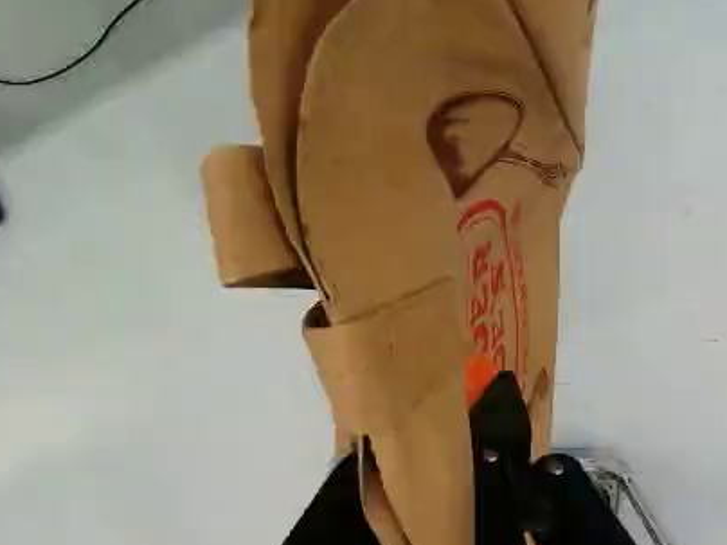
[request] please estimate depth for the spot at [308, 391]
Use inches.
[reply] 35.7in
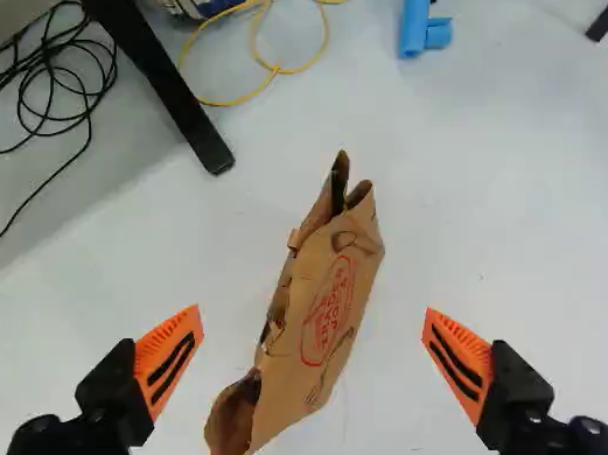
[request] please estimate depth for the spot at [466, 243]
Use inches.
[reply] 24.7in
